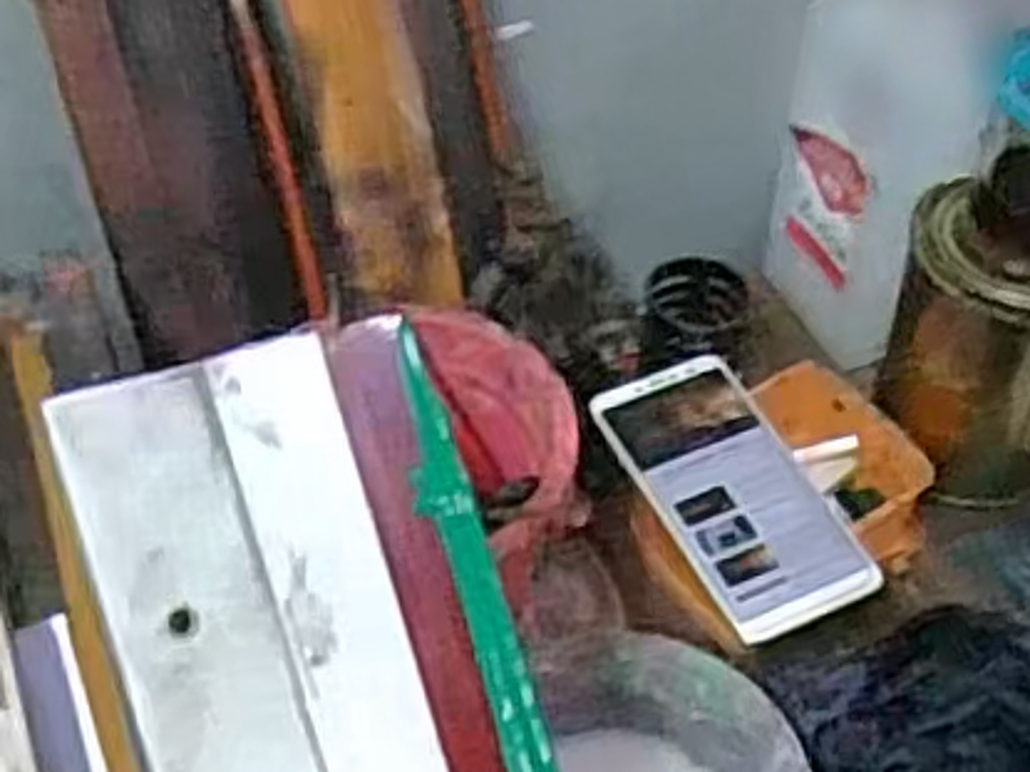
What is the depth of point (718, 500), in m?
0.691
